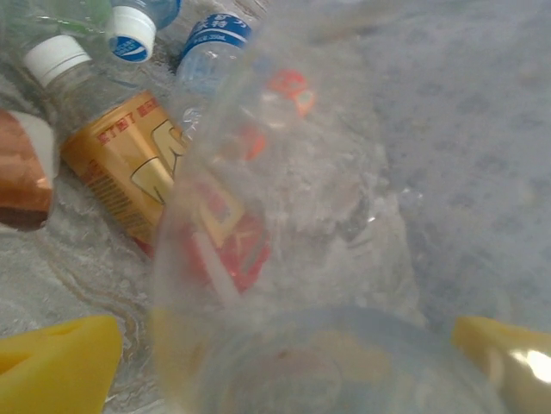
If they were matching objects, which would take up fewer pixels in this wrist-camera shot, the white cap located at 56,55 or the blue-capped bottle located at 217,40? the blue-capped bottle
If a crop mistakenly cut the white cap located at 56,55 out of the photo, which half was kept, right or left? right
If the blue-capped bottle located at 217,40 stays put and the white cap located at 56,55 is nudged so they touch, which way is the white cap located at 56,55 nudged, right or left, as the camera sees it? right
